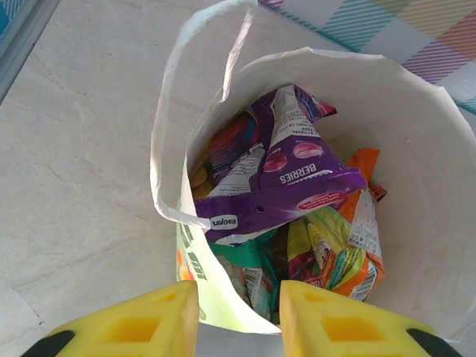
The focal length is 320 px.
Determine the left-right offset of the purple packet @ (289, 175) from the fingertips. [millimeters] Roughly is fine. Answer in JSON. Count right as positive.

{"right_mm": 32}

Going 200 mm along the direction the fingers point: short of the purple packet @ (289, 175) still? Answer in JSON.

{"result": false}

